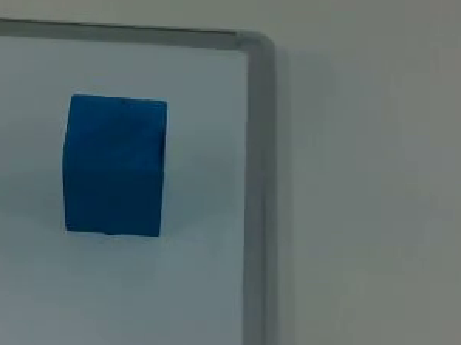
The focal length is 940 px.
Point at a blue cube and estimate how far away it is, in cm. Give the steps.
Pixel: (113, 164)
Edges: (109, 234), (117, 98)
Size in pixels = √((117 - 109)² + (234 - 98)²) = 136 px
Real size ≈ 6.8 cm
Distance = focal length · real size / size in pixels = 940 · 6.8 / 136 = 47.0 cm
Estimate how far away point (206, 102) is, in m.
0.545
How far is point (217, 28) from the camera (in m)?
0.595
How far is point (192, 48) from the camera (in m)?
0.576
